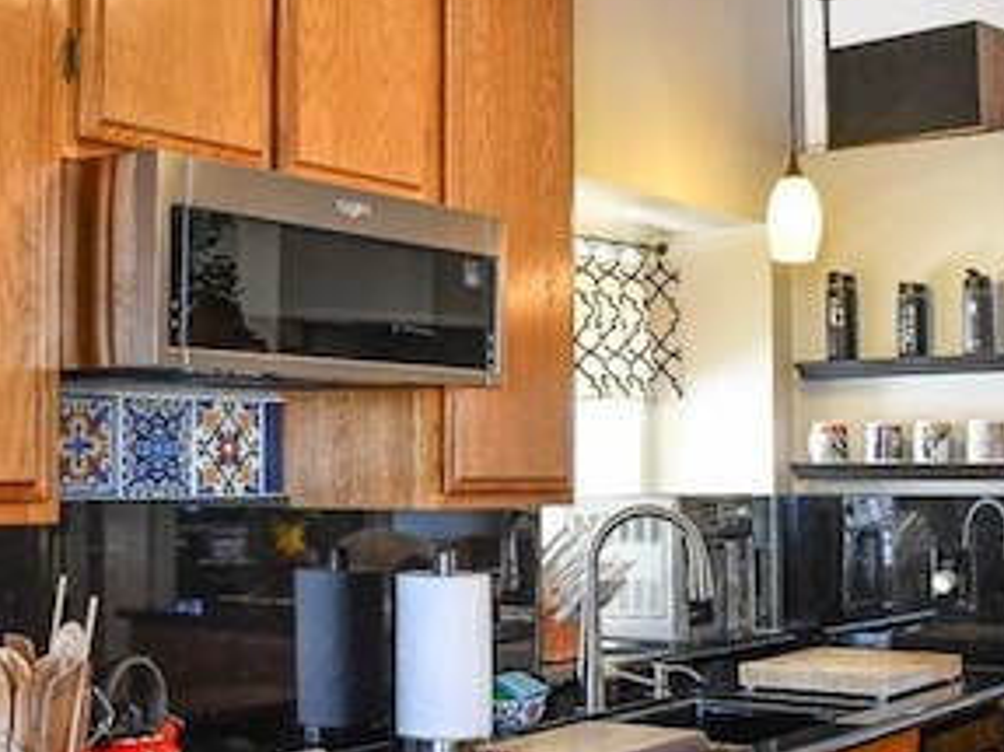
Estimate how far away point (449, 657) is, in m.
2.79
